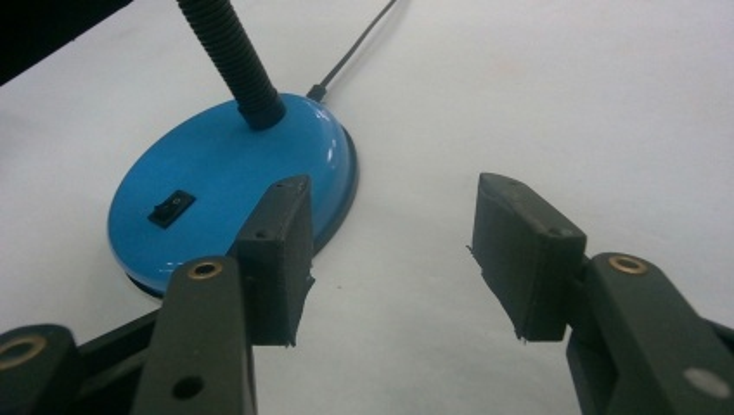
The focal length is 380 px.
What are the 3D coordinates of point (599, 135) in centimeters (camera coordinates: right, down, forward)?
(11.7, -3.6, 18.7)

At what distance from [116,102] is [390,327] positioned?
13.25 inches

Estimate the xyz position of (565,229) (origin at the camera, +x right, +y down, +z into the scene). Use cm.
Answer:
(4.0, 0.4, 7.5)

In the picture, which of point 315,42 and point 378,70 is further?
point 315,42

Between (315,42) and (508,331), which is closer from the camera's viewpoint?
(508,331)

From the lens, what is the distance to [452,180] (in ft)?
0.626

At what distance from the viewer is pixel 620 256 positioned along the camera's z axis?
0.071 metres

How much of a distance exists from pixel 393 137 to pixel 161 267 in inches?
5.44

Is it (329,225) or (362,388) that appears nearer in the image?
(362,388)

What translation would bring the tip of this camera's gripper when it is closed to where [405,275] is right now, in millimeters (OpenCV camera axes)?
(8, 23, 51)

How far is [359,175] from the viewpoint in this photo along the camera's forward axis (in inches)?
8.17

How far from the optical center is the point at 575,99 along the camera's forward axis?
20.7cm

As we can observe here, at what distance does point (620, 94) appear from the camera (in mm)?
202

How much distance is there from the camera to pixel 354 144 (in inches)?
8.68

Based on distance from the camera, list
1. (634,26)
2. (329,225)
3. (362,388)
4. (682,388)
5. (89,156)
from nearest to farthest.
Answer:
(682,388) < (362,388) < (329,225) < (634,26) < (89,156)

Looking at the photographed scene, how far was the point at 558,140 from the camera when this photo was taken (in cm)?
19.1

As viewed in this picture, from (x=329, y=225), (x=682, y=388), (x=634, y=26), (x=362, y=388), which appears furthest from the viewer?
(x=634, y=26)

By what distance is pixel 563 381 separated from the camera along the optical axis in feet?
0.410

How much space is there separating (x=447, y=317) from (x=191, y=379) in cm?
11.5

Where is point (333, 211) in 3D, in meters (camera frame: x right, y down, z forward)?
(-0.016, 0.002, 0.182)

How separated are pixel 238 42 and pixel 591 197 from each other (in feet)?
0.588

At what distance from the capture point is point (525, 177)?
7.15 inches

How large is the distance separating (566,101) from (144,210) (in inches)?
9.24

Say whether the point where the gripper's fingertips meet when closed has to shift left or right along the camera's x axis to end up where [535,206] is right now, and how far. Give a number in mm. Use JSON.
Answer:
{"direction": "right", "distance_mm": 29}

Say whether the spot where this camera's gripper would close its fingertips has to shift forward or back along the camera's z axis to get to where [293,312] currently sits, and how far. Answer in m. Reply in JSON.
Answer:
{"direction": "back", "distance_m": 0.031}

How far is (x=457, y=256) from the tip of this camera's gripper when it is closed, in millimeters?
61

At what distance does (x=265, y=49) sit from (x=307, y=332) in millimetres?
270
